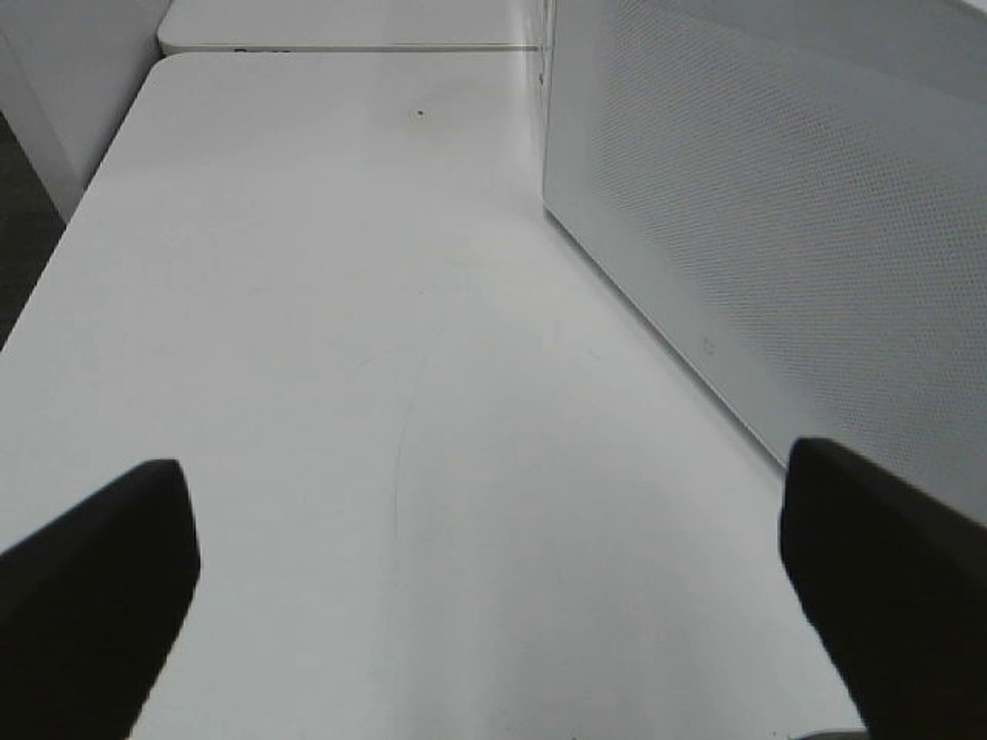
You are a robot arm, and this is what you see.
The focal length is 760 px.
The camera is 14.4 inches above the tabletop.
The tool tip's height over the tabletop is 10.0 inches.
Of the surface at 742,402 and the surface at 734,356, the surface at 742,402 is lower.
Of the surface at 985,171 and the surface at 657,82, the surface at 985,171 is higher.
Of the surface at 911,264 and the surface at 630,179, the surface at 911,264 is higher.
